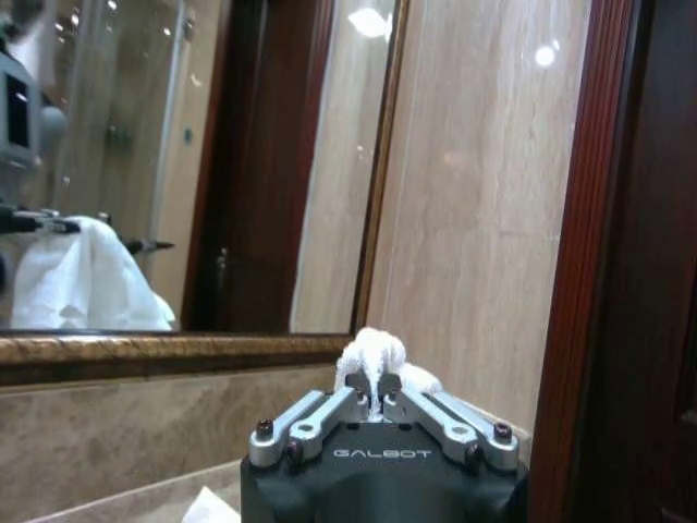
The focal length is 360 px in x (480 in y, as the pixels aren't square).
For the spot at pixel column 142, row 27 versus the spot at pixel column 358, row 107, closer to the camera is the spot at pixel column 358, row 107.
With the spot at pixel column 342, row 48 set to zero depth, the spot at pixel column 191, row 306 sits at 1.4 feet.
Of the spot at pixel column 200, row 149 and the spot at pixel column 88, row 175, the camera is closer to the spot at pixel column 200, row 149.
From where the picture was taken, the spot at pixel column 145, row 122 is about 6.0 feet away.
The real-world distance between the spot at pixel column 142, row 27 and the spot at pixel column 200, row 149 is approximately 3.1 feet.
